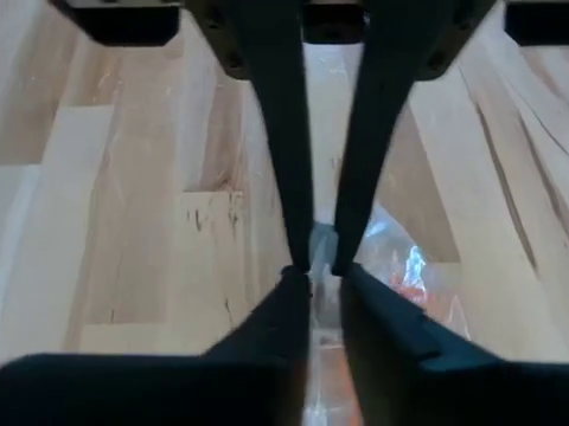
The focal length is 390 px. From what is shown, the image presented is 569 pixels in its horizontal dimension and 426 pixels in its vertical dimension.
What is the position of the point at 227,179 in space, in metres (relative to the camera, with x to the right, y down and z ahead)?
(-0.038, -0.022, 0.253)

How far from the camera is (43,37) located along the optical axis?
1.019 feet

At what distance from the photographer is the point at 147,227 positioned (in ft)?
0.758

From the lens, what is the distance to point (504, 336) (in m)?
0.212

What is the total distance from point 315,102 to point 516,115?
15.7cm

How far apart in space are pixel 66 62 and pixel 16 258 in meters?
0.168

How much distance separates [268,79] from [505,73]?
30.6cm

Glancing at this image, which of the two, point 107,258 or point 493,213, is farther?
point 493,213

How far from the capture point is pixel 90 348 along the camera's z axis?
19.4 cm

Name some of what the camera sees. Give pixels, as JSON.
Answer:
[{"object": "bag", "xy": [400, 256]}]

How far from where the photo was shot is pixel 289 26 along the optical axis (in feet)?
0.311

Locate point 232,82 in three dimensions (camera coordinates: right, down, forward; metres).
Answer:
(-0.040, -0.102, 0.299)

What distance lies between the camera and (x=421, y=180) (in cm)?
26.2

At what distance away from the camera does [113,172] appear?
0.249 meters

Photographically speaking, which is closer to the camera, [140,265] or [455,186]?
[140,265]

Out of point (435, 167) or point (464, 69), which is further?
point (464, 69)

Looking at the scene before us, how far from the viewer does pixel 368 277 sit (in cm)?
9.4

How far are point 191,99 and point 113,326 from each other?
0.170 meters
